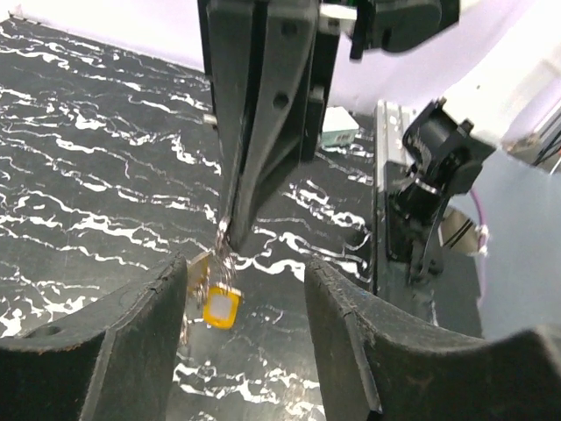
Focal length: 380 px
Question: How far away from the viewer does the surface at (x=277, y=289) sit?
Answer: Estimated at 399 millimetres.

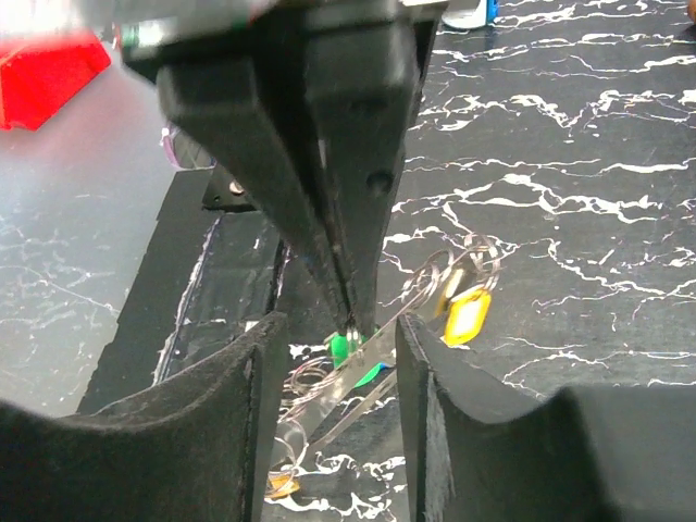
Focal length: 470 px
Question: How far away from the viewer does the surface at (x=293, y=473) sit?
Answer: Estimated at 277 millimetres.

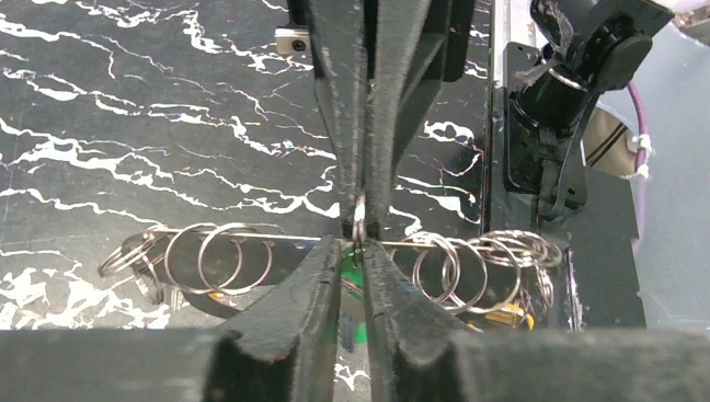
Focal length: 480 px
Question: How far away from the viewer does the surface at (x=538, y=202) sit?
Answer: Estimated at 379 millimetres.

